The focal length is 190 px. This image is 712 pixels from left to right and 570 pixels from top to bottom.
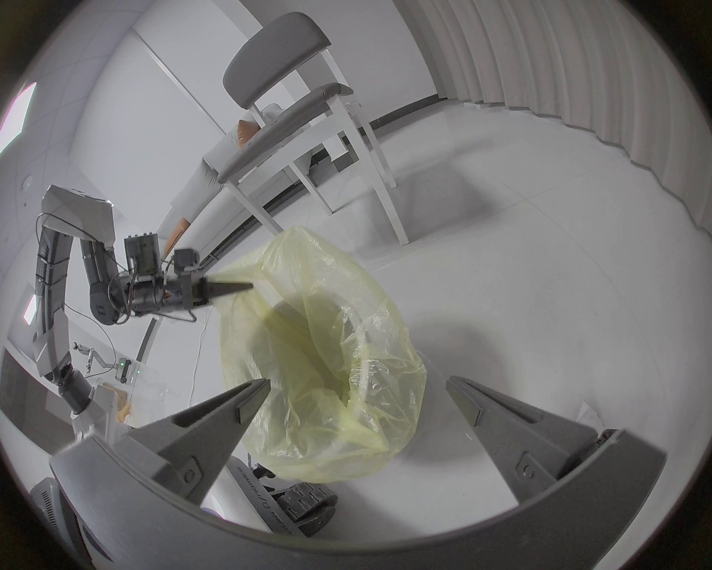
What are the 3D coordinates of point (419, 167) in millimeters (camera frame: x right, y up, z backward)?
(297, 544, -773)

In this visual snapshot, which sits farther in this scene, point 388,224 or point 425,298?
point 388,224

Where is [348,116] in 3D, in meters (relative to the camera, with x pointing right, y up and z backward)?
(-0.014, 0.330, -0.300)

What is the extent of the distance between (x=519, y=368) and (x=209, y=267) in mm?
2370

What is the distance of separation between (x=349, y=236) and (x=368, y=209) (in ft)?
0.509

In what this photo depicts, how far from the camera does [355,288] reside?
0.553ft

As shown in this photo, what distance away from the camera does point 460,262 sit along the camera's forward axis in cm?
43.6

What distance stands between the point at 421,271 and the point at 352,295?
14.19 inches

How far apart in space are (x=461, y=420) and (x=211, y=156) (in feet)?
7.642

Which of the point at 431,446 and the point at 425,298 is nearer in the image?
the point at 431,446

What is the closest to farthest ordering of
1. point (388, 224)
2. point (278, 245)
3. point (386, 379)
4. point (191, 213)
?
point (386, 379) → point (278, 245) → point (388, 224) → point (191, 213)

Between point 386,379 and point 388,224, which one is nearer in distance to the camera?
point 386,379

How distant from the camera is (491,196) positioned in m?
0.488

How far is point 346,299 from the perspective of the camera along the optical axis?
0.560 feet

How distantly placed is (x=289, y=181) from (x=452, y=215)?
44.77 inches

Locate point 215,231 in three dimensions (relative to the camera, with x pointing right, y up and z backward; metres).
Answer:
(-1.168, 0.451, -1.352)

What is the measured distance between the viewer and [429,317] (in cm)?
40.5

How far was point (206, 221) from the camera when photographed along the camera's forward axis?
1.290 metres

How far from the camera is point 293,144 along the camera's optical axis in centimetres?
34.2

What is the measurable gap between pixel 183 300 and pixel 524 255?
65.2cm

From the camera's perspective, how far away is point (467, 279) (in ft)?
1.329

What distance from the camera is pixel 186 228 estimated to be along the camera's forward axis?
1643mm

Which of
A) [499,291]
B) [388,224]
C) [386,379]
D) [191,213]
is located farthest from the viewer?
[191,213]
